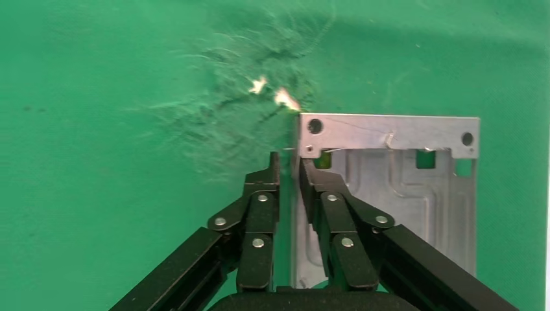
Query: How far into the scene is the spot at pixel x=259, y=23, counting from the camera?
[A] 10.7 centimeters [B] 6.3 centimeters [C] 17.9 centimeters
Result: [C] 17.9 centimeters
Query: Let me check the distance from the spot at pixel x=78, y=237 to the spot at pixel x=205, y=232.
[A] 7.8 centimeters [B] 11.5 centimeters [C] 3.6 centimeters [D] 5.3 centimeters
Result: [B] 11.5 centimeters
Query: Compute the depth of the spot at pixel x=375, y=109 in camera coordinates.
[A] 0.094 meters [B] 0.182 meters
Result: [B] 0.182 meters
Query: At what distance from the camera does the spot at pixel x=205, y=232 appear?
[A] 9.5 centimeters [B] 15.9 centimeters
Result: [A] 9.5 centimeters
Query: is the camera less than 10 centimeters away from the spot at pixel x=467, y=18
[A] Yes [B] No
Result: [B] No
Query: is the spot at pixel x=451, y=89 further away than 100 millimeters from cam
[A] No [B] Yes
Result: [B] Yes
